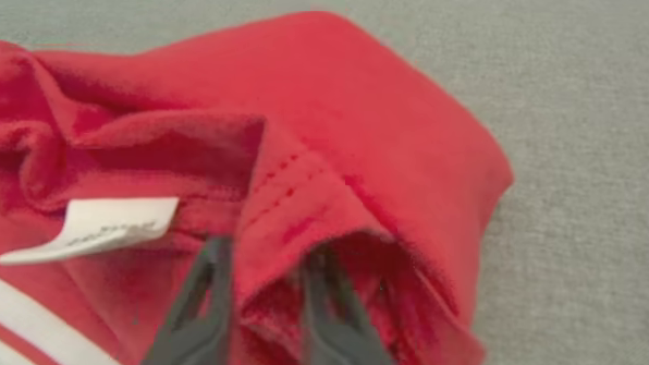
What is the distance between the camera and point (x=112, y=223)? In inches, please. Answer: It's roughly 4.2 inches from the lens.
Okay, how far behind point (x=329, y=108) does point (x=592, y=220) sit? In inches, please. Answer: 2.5 inches behind.
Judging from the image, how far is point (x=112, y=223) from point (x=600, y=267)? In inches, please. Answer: Around 5.5 inches, point to point.
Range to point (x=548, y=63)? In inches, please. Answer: Approximately 9.7 inches.
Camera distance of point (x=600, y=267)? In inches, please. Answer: About 6.5 inches from the camera.
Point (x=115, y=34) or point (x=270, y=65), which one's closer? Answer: The closer one is point (x=270, y=65).
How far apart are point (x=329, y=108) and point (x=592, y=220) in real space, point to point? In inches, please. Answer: Roughly 4.3 inches in a straight line.
